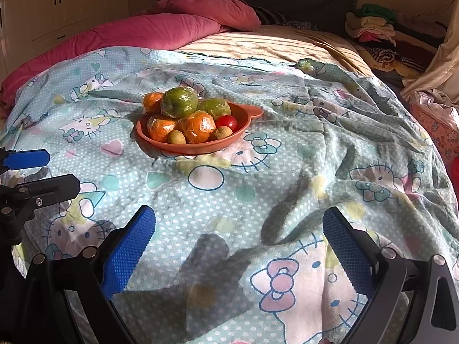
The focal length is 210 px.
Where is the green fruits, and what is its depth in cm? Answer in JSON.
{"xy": [180, 102], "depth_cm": 23.3}
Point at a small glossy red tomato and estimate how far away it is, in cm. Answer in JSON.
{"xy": [226, 122], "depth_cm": 25.6}
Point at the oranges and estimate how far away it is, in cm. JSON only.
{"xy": [197, 127], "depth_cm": 23.1}
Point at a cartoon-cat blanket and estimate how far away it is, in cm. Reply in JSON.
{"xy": [275, 199], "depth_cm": 19.6}
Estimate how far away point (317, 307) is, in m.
0.11
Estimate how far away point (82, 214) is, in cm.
16.0
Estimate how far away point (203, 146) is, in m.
0.21
